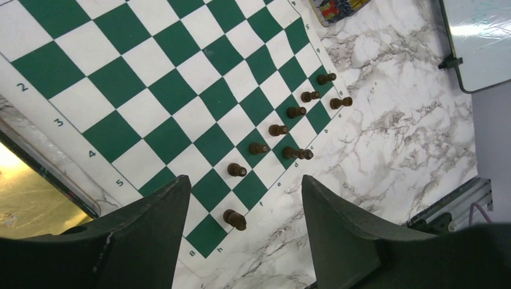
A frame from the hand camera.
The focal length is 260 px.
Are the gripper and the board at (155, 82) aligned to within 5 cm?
No.
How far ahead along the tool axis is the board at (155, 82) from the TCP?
14.2 cm.
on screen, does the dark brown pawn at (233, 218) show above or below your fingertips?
Below.
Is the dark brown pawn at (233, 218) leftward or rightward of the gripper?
Left.
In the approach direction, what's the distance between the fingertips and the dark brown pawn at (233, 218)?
4.6 cm.
